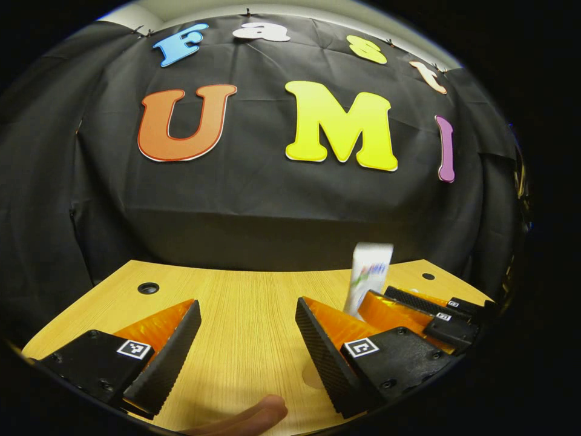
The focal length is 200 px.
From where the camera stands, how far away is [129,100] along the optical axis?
320 mm

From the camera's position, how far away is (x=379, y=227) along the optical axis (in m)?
0.539

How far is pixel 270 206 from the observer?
470 mm

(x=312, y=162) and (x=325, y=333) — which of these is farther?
(x=312, y=162)

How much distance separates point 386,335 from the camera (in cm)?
7.5

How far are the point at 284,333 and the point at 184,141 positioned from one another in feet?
1.740

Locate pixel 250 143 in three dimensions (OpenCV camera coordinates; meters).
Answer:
(-0.094, -0.217, 0.451)

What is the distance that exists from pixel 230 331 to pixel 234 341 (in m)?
0.025

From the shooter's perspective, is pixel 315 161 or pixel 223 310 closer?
pixel 223 310

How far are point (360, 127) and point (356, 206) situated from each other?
25.8 cm

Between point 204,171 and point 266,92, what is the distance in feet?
1.041

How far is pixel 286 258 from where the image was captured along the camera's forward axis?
50.1cm

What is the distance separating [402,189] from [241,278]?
0.542m

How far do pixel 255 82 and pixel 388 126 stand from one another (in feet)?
1.392

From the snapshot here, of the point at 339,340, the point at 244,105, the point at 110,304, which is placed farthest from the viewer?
the point at 244,105

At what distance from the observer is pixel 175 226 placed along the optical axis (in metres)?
0.417

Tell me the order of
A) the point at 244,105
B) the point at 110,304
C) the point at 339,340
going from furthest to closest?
the point at 244,105
the point at 110,304
the point at 339,340

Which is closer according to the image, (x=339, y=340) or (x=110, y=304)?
(x=339, y=340)

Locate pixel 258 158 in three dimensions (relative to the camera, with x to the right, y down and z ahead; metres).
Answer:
(-0.074, -0.168, 0.459)

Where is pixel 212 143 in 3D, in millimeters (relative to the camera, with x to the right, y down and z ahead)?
(-188, -216, 426)

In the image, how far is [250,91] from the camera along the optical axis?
43.7cm

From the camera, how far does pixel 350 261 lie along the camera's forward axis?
54.5cm

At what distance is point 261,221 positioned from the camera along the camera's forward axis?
1.532ft
